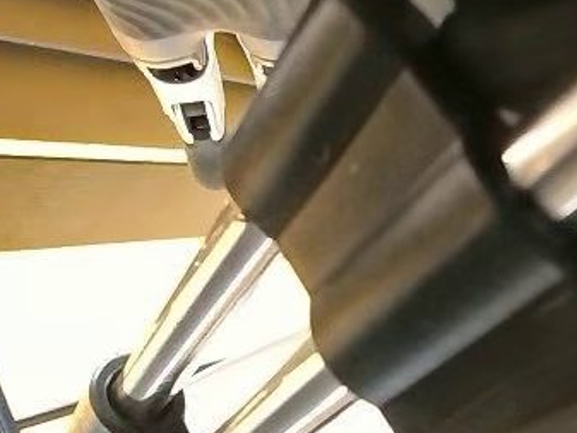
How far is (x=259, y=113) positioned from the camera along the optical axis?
7.2cm

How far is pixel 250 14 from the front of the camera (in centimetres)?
9.4

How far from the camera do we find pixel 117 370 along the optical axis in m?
0.115

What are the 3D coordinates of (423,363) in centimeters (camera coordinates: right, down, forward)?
(1.6, 1.7, 5.9)

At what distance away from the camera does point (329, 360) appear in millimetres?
65

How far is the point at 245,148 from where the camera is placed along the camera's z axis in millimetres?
73

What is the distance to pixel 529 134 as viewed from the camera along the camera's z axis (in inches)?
2.16

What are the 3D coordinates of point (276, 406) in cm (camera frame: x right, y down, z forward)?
(-0.2, 2.9, 8.0)

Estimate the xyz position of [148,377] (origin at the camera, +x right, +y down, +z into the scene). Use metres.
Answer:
(-0.029, 0.033, 0.106)

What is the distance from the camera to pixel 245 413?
86 mm

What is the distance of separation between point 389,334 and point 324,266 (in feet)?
0.043

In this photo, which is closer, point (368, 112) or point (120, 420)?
point (368, 112)

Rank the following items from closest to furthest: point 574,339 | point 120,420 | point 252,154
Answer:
point 574,339
point 252,154
point 120,420

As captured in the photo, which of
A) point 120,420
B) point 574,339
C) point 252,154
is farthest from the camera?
point 120,420

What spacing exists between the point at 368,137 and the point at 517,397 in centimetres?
3.3

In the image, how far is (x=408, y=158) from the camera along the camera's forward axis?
6.0cm

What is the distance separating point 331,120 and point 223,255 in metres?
0.034

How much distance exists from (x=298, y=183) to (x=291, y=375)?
29 mm

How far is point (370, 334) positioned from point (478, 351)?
0.041ft

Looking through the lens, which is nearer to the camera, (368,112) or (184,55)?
(368,112)

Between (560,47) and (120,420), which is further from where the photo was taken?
(120,420)

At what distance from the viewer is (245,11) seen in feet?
0.307

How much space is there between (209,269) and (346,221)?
0.034 meters
